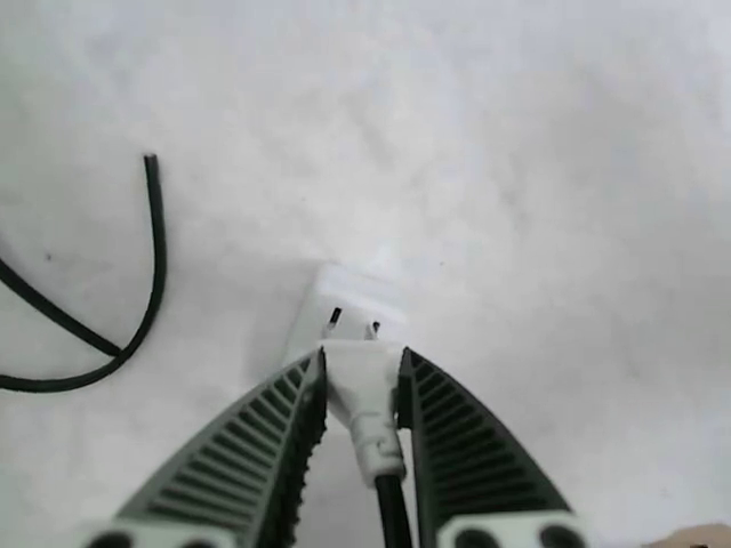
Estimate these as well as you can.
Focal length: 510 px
1. Find the depth of point (545, 194).
151 mm
2. how far apart point (545, 194) and point (456, 403)
75 mm
3. Which of point (348, 67) and point (56, 258) is at the front, depth-wise?
point (348, 67)
4. Measure the straight-line distance from point (56, 258) to point (348, 67).
108 mm
5. Which is nearest the camera out of point (91, 383) and point (363, 357)?
point (363, 357)
6. How far apart, point to point, are point (363, 357) and point (593, 190)?
84 mm
7. I'd like the distance from the camera to point (456, 403).
106 mm
8. Quick one: depth of point (593, 190)?
151 mm
